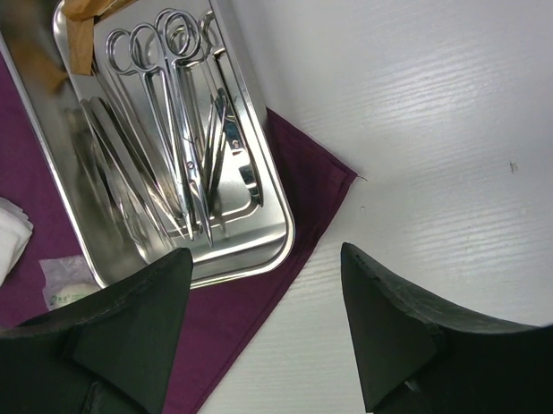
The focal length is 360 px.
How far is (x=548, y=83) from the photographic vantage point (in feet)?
0.644

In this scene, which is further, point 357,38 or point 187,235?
point 187,235

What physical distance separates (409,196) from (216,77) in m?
0.152

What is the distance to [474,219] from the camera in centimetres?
21.9

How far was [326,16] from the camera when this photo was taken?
8.64 inches

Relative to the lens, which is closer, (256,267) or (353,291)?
(353,291)

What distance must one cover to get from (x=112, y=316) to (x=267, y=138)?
0.178 meters

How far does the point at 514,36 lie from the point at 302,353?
0.813 feet

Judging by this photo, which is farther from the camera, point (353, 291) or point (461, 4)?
point (461, 4)

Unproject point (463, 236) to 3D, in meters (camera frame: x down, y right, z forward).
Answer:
(0.019, 0.119, 0.222)

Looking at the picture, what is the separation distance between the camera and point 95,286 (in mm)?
301

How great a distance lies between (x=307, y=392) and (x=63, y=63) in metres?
0.323

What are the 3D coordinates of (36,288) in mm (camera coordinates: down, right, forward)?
(77, -226, 329)

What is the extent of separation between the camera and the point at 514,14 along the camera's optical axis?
0.638 feet

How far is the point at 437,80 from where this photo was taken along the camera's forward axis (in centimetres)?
21.0

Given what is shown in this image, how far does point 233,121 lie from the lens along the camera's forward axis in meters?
0.246

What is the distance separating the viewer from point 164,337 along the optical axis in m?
0.112

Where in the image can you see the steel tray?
(259, 260)
